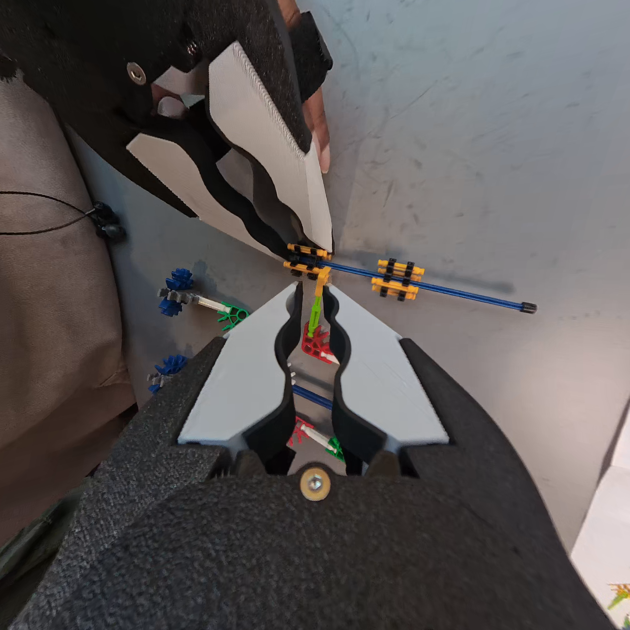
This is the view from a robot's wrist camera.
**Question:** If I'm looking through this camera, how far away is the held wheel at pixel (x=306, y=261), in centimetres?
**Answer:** Depth: 16 cm.

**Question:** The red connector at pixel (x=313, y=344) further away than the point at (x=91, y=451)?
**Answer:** No.

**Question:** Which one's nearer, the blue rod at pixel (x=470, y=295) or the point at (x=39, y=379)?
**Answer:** The closer one is the blue rod at pixel (x=470, y=295).

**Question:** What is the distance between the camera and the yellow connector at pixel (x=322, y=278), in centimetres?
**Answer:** About 16 cm.

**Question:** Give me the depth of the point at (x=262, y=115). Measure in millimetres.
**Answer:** The depth is 101 mm.

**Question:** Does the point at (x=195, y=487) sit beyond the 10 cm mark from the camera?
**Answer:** No.

